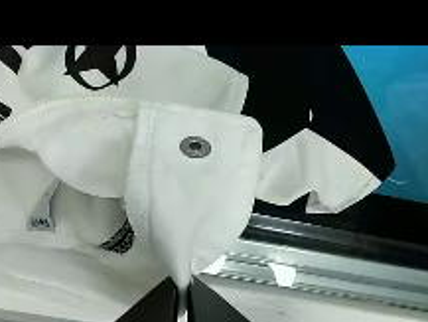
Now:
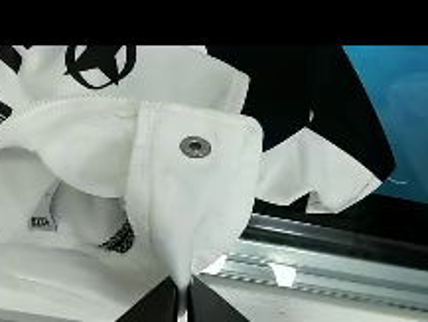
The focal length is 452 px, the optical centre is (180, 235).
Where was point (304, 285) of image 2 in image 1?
[305, 285]
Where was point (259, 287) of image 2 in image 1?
[259, 287]
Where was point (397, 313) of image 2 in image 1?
[398, 313]
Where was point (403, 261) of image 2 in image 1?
[404, 261]
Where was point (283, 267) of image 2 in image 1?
[283, 267]
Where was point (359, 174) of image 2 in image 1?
[359, 174]
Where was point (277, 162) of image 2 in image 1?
[277, 162]
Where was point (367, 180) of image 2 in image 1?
[367, 180]
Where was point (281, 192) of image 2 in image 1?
[280, 192]
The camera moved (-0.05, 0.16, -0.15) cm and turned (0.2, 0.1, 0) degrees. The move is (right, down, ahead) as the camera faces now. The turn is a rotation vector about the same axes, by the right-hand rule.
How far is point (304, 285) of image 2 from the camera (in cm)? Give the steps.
Match in image 1: (305, 285)
Lens distortion: small
With the camera's turn undone = (305, 285) rotated by (-0.2, -0.1, 0) degrees = (304, 287)
Parallax in y = 287 - 285 = 2 px, too small to triangulate
Depth ≈ 41.2 cm
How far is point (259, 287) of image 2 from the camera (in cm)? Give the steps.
Match in image 1: (259, 287)
Lens distortion: small
With the camera's turn undone = (259, 287) rotated by (-0.2, -0.1, 0) degrees = (258, 289)
Parallax in y = 289 - 287 = 2 px, too small to triangulate
Depth ≈ 41.3 cm
